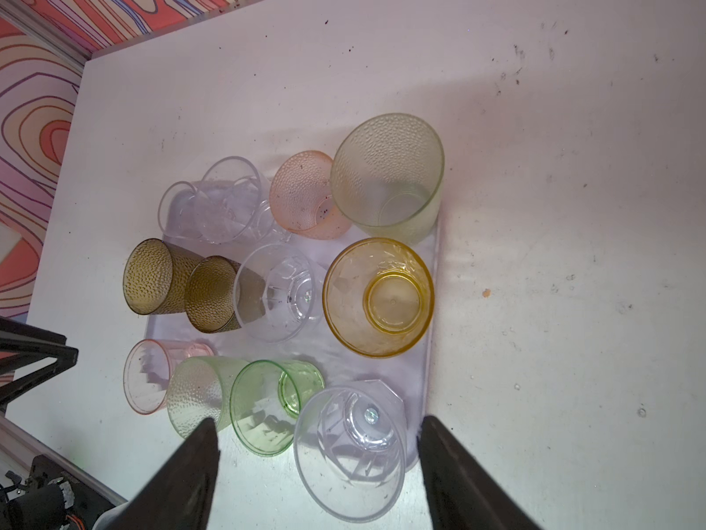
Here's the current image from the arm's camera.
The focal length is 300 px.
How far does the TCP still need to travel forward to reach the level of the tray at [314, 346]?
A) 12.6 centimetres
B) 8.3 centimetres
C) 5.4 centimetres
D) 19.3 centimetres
D
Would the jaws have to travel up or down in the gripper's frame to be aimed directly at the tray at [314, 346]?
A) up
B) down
B
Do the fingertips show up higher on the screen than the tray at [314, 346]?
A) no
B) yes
A
